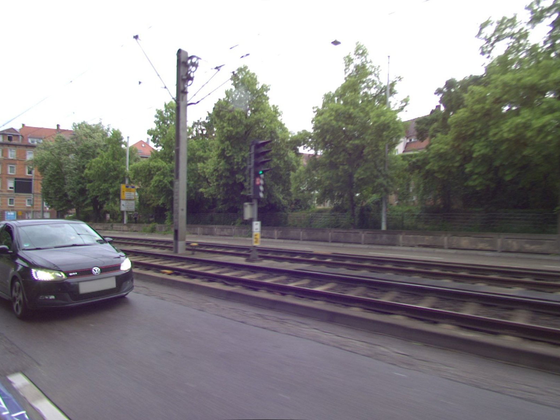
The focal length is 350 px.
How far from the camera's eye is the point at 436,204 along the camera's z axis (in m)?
27.4

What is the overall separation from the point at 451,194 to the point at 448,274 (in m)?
17.3

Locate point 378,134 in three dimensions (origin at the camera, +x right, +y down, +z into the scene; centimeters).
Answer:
(505, -376, 1820)

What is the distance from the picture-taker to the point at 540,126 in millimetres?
12983

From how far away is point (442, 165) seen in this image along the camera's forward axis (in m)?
19.1

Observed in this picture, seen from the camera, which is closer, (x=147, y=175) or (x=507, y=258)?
(x=507, y=258)

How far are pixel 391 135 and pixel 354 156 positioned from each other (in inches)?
131

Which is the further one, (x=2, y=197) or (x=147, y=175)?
(x=2, y=197)

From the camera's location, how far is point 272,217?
34.6 m

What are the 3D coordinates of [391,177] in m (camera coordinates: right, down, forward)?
(7.40, -2.06, 23.54)

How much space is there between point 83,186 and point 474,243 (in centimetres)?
4242

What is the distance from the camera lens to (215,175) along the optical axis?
26.4 m

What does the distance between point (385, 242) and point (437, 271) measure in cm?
953

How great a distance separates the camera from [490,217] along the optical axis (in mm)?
21704

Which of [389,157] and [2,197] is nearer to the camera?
[389,157]

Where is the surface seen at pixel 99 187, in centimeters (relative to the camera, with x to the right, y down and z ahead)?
(-2077, -248, 3948)

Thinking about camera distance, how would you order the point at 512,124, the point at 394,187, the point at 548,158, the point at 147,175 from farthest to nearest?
the point at 147,175 → the point at 394,187 → the point at 548,158 → the point at 512,124

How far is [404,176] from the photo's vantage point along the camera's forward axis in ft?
78.7

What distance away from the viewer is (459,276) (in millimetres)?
7823

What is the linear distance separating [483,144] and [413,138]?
725 cm

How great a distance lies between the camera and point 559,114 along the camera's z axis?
42.3ft

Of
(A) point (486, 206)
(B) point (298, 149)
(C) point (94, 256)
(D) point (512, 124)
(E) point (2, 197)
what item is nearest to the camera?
(C) point (94, 256)

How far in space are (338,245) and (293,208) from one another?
47.9ft
